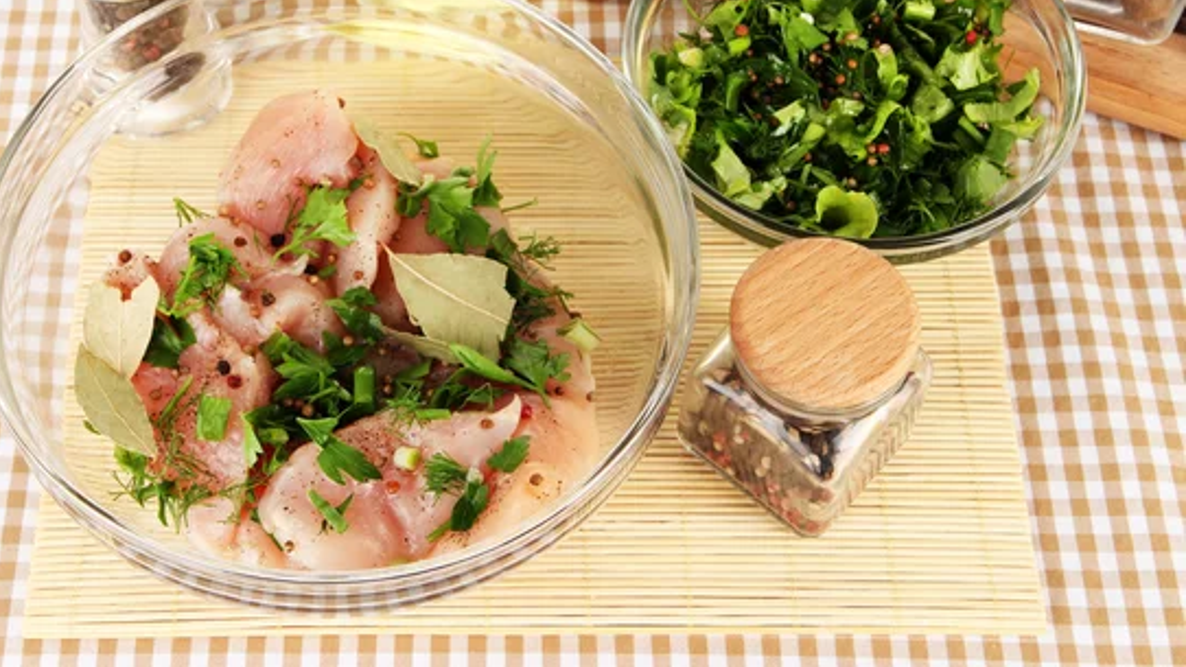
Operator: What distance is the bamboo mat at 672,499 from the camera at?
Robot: Approximately 80.7 cm.
